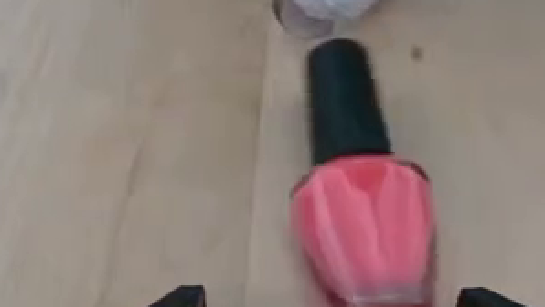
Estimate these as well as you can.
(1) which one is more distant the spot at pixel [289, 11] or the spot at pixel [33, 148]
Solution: the spot at pixel [289, 11]
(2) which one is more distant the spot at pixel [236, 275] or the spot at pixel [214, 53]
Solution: the spot at pixel [214, 53]
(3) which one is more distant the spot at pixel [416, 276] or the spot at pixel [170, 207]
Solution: the spot at pixel [170, 207]
